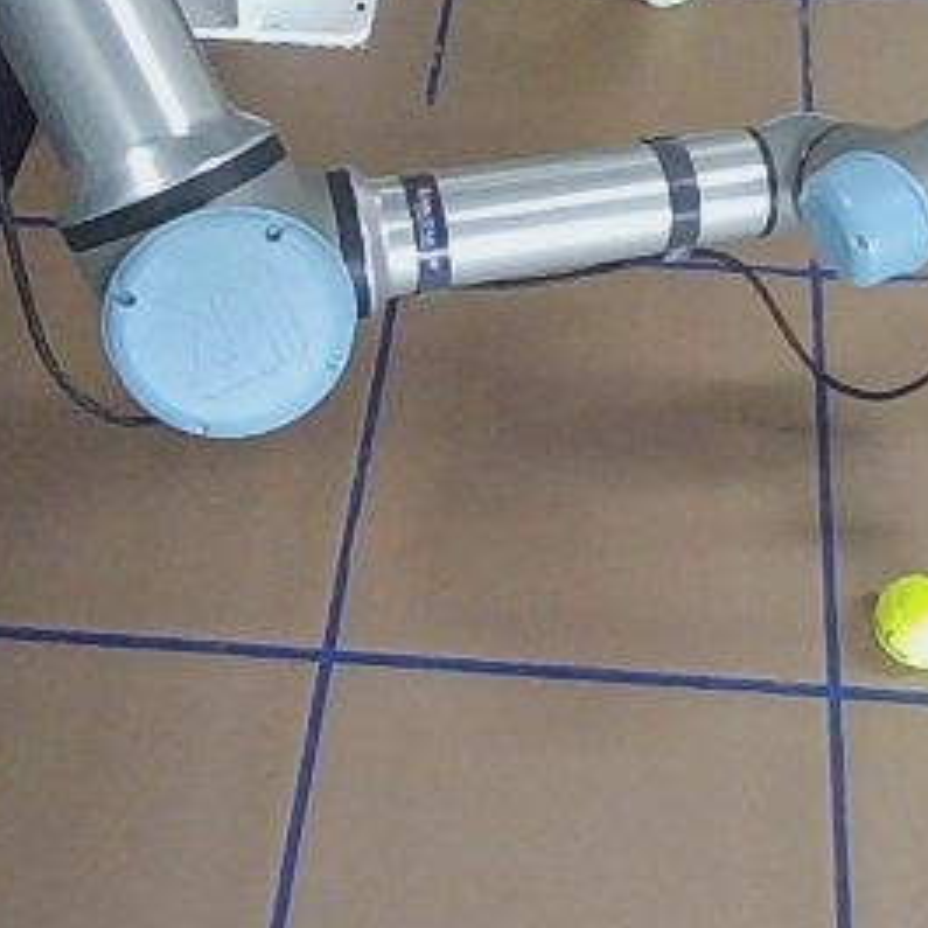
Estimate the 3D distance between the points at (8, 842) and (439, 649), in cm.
33.7
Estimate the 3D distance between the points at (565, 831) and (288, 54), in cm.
84.9
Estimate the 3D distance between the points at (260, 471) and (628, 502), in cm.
31.8
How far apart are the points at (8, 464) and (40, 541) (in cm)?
8.4
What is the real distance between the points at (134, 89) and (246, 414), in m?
0.162
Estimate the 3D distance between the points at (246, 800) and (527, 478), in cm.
33.3
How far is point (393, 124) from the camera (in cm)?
135.1
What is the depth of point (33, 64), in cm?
59.8
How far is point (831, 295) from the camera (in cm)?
122.6
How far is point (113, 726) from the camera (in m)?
0.987
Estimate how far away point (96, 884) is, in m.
0.928
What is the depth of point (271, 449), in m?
1.125
